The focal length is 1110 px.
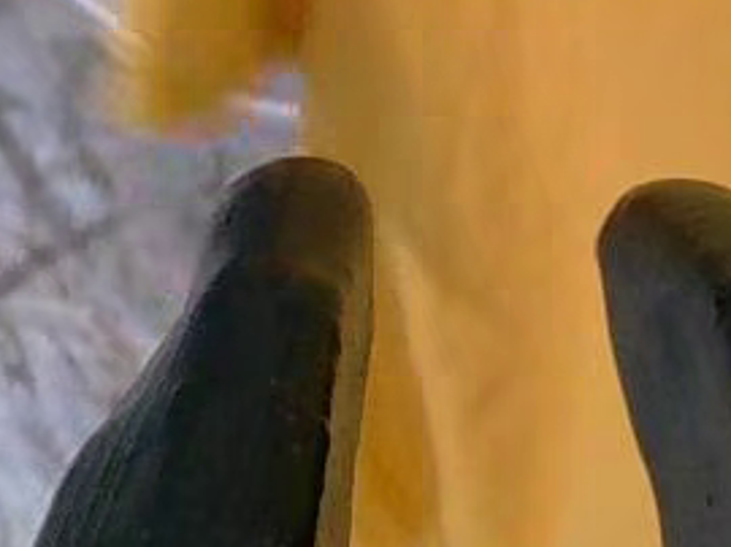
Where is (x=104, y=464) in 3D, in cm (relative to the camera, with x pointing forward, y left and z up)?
(6.7, 1.5, -1.1)

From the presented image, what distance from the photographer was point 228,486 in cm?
6.1

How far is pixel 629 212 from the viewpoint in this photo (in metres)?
0.091

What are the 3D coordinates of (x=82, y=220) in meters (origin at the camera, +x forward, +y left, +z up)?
(1.034, 0.259, 0.050)

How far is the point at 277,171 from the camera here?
0.313 ft

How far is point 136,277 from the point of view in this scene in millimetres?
993

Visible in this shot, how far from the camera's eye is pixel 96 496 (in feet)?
0.215

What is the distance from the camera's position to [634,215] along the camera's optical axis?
3.53 inches

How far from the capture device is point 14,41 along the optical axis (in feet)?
3.890

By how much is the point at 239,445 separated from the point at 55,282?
968mm

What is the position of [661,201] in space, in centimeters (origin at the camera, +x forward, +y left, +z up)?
(8.9, -2.4, 0.6)

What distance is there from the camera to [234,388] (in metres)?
0.066

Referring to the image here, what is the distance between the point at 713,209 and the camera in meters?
0.084

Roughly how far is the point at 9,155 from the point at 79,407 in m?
0.301
